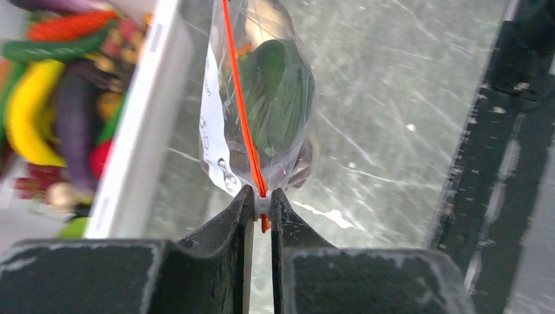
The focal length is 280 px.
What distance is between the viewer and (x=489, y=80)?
42.3cm

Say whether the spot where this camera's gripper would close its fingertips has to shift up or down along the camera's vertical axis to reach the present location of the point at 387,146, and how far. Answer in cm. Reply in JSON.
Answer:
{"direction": "up", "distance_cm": 3.5}

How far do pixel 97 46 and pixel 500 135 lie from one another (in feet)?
2.013

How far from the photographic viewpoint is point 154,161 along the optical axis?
0.411 meters

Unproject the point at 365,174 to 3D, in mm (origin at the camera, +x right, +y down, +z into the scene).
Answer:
(132, 24, 420)

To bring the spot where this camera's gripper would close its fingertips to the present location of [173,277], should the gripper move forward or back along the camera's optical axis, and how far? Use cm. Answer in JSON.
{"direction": "back", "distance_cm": 11.5}

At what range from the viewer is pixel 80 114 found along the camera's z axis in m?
0.384

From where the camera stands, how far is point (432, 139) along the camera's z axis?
0.419 m

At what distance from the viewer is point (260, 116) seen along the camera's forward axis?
0.186 m

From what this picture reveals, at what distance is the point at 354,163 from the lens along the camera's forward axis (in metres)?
0.425

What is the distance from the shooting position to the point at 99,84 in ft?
1.362

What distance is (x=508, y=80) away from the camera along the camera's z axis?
0.417 meters

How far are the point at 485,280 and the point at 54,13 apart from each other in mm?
733

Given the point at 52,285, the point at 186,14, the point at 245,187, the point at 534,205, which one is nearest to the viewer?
the point at 52,285

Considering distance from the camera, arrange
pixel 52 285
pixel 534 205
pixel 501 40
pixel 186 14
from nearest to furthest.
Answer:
pixel 52 285 < pixel 534 205 < pixel 501 40 < pixel 186 14

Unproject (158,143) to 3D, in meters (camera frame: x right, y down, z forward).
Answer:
(-0.174, -0.022, 0.414)

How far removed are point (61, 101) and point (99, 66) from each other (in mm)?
76

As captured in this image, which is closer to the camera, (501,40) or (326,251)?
(326,251)

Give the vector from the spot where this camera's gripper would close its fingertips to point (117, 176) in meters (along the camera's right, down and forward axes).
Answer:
(-0.166, 0.002, 0.154)

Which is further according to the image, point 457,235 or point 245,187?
point 457,235

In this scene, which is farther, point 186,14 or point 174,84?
point 186,14

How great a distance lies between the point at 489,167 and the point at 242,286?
18.04 inches

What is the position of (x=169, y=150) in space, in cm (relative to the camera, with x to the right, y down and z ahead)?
(-17.3, -1.3, 45.7)

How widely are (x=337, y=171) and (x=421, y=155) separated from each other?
12.6 cm

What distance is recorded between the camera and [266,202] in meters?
0.126

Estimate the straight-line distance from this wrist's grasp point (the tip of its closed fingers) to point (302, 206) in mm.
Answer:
281

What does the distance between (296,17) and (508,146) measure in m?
0.382
